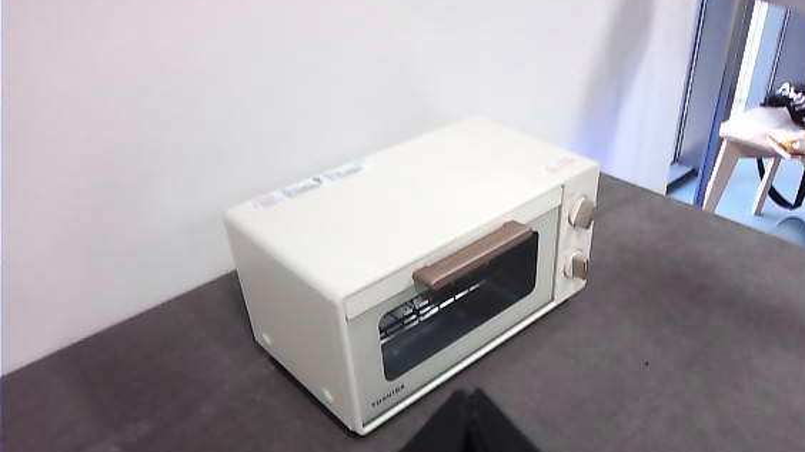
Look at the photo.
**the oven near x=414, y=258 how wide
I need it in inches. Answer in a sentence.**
The breadth of the oven near x=414, y=258 is about 10.3in.

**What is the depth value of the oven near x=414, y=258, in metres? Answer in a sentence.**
The camera sees the oven near x=414, y=258 at a depth of 0.581m.

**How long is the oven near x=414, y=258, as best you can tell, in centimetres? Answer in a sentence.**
The actual length of the oven near x=414, y=258 is close to 40.8cm.

